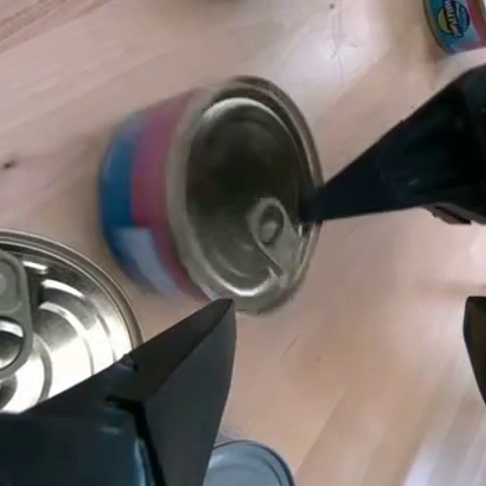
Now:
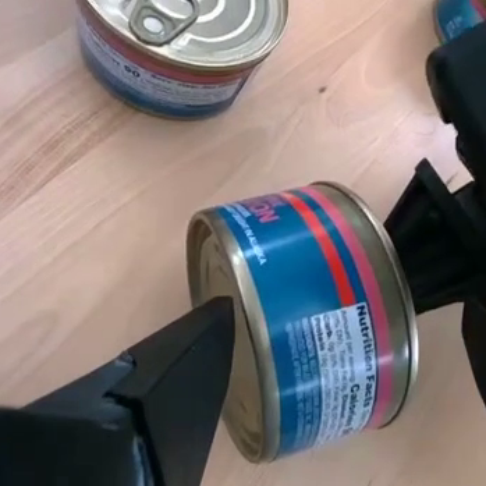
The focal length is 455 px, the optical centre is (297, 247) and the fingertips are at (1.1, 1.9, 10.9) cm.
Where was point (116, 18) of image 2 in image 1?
out of view
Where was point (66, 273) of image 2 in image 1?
[107, 104]
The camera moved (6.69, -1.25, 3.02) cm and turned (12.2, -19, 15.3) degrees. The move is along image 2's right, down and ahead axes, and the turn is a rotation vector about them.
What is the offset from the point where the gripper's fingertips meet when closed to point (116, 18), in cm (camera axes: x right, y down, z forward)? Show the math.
Match in image 1: out of view, so can't triangulate
Estimated depth ≈ 16.0 cm
Right of the camera = (x − centre x) × depth / focal length = (116 − 297) × 16.0 / 455 = -6.4 cm
Down from the camera = (y − centre y) × depth / focal length = (18 − 247) × 16.0 / 455 = -8.1 cm
Offset = (right, down, depth) − fingertips = (-6.4, -8.1, 16.0) − (1.1, 1.9, 10.9) = (-7.5, -10.0, 5.1) cm
Between the fingers? no
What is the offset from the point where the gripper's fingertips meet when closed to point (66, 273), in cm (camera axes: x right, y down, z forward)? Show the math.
Match in image 1: (107, 104)
Lens distortion: small
Without the rotation = (107, 104) rotated by (-12.2, 19, -15.3) degrees = (255, 242)
Shift in x = 255 − 66 = 189 px
Pixels from centre = 255 − 297 = -42 px
Depth = (focal length × move right − pixels from centre × move ahead) / shift = (455 × 6.69 − (-42) × 3.02) / 189 = (3043.95 − (-126.84)) / 189 = 3170.79 / 189 = 16.8 cm
Right of the camera = (x − centre x) × depth / focal length = (66 − 297) × 16.8 / 455 = -8.5 cm
Down from the camera = (y − centre y) × depth / focal length = (273 − 247) × 16.8 / 455 = 1.0 cm
Offset = (right, down, depth) − fingertips = (-8.5, 1.0, 16.8) − (1.1, 1.9, 10.9) = (-9.6, -0.9, 5.9) cm
Between the fingers? no
